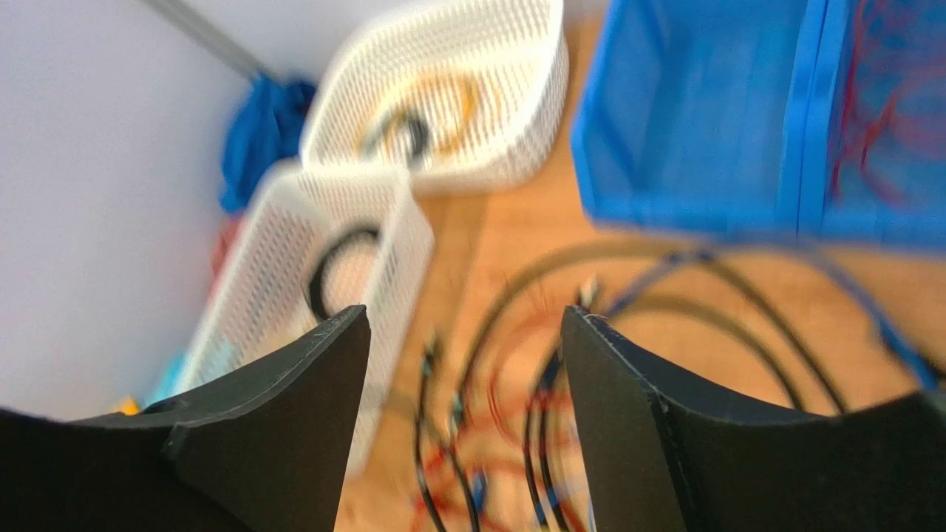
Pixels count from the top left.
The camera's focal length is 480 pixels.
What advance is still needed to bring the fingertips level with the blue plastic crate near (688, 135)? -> The blue plastic crate near (688, 135): 11.3 in.
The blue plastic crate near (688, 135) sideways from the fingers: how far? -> Around 8.0 in to the right.
